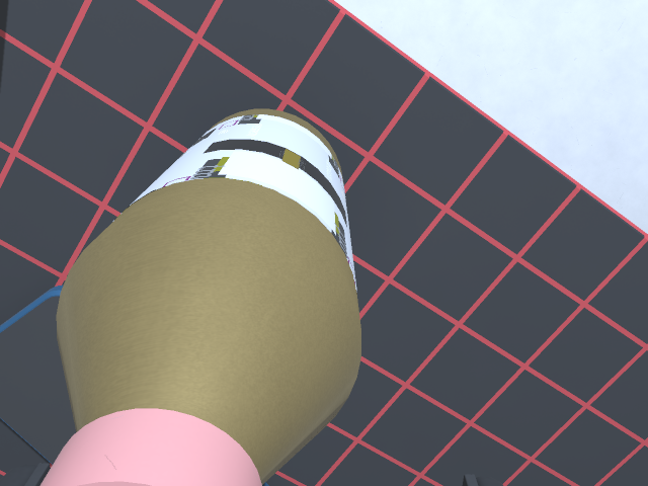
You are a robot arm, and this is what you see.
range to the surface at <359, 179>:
23 centimeters.
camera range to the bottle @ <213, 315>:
9 centimeters.
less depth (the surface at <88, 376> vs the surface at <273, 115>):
The surface at <88, 376>.
